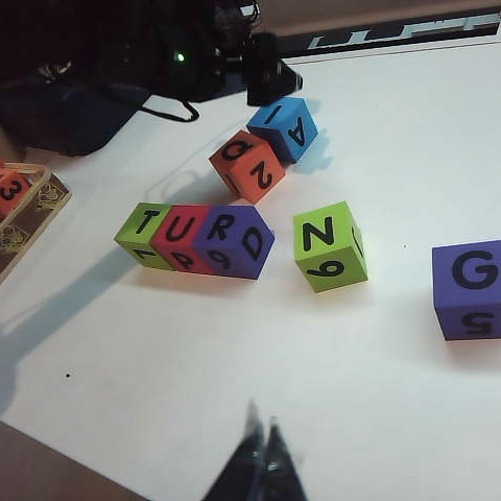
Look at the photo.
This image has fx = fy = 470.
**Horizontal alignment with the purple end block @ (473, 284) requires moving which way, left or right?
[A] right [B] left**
A

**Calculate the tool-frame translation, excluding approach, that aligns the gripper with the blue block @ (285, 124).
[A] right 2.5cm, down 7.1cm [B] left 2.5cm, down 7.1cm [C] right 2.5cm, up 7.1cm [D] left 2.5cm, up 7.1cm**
B

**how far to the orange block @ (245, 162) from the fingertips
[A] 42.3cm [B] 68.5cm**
A

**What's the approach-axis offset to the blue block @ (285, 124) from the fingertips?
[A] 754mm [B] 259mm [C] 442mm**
C

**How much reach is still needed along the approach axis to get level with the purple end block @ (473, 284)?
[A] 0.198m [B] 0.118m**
A

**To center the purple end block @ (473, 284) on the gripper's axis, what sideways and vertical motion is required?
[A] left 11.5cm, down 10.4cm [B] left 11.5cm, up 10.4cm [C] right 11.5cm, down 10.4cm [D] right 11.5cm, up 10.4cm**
C

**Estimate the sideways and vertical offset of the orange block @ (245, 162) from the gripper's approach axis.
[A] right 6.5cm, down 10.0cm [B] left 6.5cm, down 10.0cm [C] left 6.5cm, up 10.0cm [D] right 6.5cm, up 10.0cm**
B

